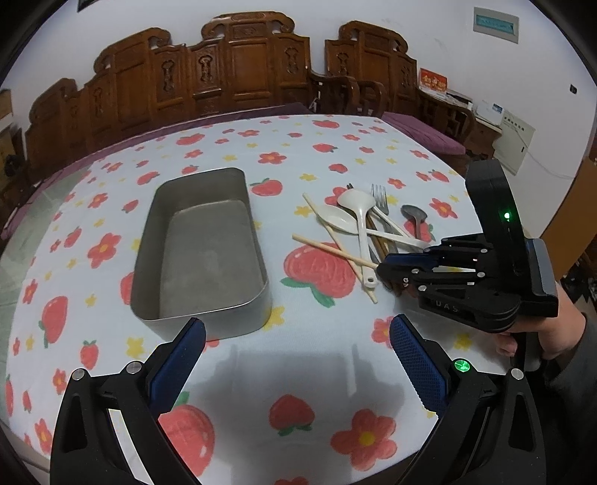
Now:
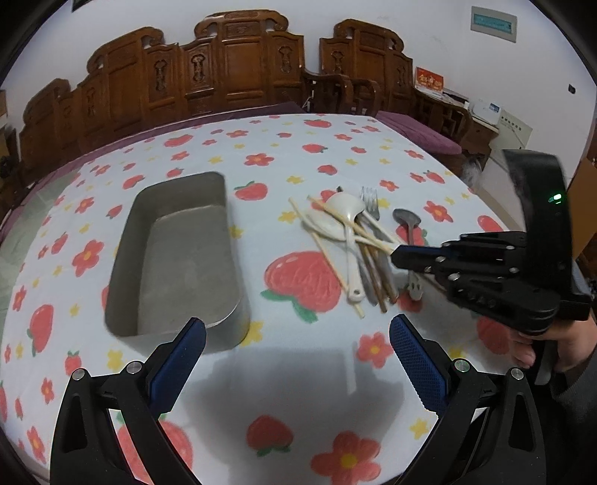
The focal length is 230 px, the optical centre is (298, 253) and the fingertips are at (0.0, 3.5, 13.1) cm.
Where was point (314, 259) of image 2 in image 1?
[330, 250]
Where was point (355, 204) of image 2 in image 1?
[366, 200]
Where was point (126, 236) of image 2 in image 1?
[148, 228]
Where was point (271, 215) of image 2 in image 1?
[287, 209]
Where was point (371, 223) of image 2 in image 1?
[381, 218]
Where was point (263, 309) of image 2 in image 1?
[284, 295]
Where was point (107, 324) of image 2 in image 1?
[132, 309]
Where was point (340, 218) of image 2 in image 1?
[352, 213]
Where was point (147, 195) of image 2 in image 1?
[166, 189]
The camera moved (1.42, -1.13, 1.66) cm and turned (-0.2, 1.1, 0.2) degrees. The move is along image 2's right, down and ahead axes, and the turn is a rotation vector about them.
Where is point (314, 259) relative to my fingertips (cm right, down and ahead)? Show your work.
Same point in image 1: (330, 250)
Lens distortion: small
Corrected for the turn = (330, 250) rotated by (0.2, -1.1, -0.2) degrees = (325, 249)
Shift in x = 325 - 314 = 11 px
Pixels from centre = 325 - 298 = 27 px
Depth = (focal length × move right - pixels from centre × move ahead) / shift = (230 × 1.42 - 27 × 1.66) / 11 = (326.6 - 44.82) / 11 = 281.78 / 11 = 25.6 cm
Right of the camera = (x - centre x) × depth / focal length = (314 - 298) × 25.6 / 230 = 1.8 cm
Down from the camera = (y - centre y) × depth / focal length = (259 - 253) × 25.6 / 230 = 0.7 cm
From the fingertips = (right, down, depth) - fingertips = (1.8, 0.7, 25.6) - (0.0, 3.5, 13.1) = (1.8, -2.8, 12.5) cm
Between the fingers? no
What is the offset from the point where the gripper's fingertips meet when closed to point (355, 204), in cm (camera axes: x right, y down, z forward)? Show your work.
Same point in image 1: (366, 200)
Lens distortion: small
Corrected for the turn = (366, 200) rotated by (0.2, -1.1, -0.2) degrees = (361, 199)
Shift in x = 361 - 355 = 6 px, too small to triangulate
Depth ≈ 28.6 cm
Right of the camera ≈ 7.4 cm
Down from the camera ≈ -6.4 cm
From the fingertips = (right, down, depth) - fingertips = (7.4, -6.4, 28.6) - (0.0, 3.5, 13.1) = (7.4, -9.9, 15.5) cm
Between the fingers? no
